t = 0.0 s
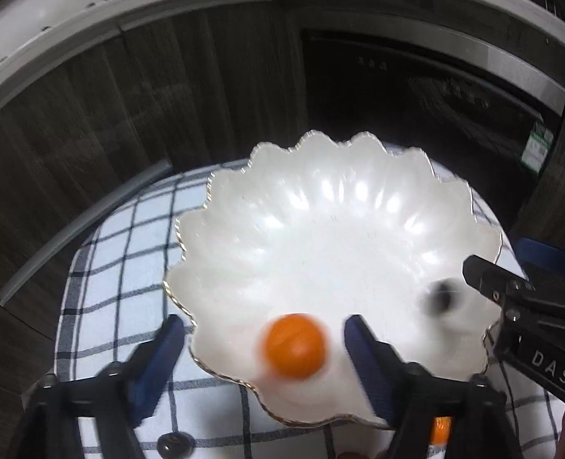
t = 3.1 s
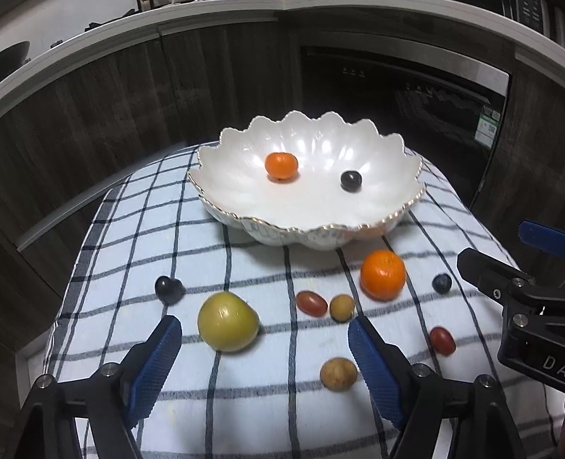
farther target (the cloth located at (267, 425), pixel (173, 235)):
pixel (173, 235)
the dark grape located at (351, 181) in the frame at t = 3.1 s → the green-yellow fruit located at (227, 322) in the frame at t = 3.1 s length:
239 mm
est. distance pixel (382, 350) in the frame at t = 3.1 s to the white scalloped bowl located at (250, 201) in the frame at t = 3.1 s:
274 mm
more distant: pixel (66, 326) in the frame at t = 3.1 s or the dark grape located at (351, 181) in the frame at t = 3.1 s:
the dark grape located at (351, 181) in the frame at t = 3.1 s
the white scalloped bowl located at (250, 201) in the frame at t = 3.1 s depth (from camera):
329 mm
